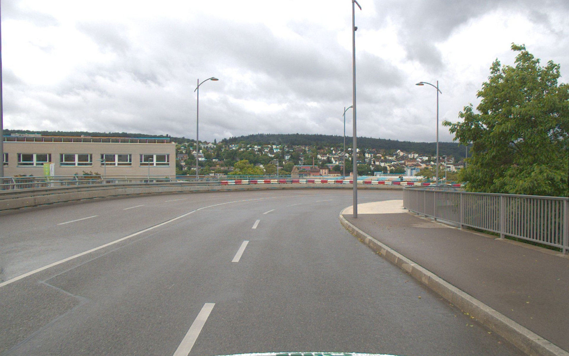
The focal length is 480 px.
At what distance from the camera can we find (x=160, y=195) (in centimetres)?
3180

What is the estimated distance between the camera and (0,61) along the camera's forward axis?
58.4 ft

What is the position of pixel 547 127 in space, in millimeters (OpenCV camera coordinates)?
(6638, -1173, 12278)

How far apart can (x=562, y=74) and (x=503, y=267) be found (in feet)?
27.8

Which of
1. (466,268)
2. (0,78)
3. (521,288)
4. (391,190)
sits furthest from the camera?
(391,190)

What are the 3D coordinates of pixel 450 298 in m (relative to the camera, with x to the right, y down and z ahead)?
(2.09, 1.52, 6.21)

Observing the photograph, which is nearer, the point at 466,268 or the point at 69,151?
the point at 466,268

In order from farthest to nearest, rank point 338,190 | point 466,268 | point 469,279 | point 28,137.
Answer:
point 28,137 > point 338,190 > point 466,268 > point 469,279

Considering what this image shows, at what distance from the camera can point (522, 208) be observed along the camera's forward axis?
1037 centimetres

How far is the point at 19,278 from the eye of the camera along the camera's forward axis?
7.00 metres

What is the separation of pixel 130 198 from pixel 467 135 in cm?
2001

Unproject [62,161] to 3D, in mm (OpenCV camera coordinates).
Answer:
(-29995, -1746, 63187)

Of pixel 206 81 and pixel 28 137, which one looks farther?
pixel 28 137

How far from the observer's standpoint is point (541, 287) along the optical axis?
240 inches

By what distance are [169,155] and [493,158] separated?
5784cm

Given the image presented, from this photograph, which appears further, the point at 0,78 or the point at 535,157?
the point at 0,78

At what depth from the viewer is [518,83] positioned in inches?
546

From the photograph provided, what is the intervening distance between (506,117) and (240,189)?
3090cm

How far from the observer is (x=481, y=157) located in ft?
46.8

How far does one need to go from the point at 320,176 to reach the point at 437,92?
17.4 meters

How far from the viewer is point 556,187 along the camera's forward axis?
1211 cm

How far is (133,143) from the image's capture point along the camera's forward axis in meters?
65.3

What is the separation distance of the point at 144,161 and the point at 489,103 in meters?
58.1
